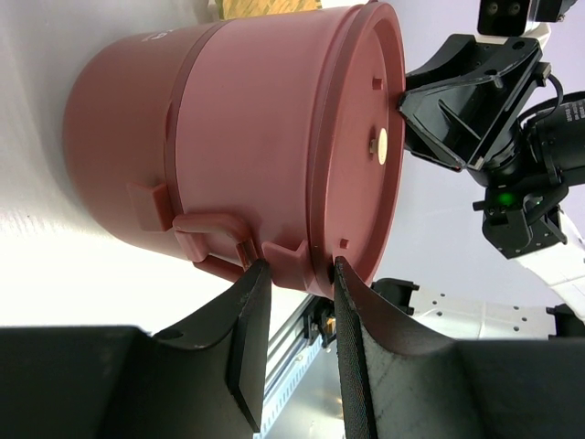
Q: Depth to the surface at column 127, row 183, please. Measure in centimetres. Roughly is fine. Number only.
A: 17
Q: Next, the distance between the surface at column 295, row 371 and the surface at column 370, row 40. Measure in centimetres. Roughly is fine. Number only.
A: 51
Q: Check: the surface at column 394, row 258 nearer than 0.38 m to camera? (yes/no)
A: No.
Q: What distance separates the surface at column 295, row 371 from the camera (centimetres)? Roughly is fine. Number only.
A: 56
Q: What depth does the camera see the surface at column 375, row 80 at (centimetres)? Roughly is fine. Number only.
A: 19
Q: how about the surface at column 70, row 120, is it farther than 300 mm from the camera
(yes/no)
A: No.
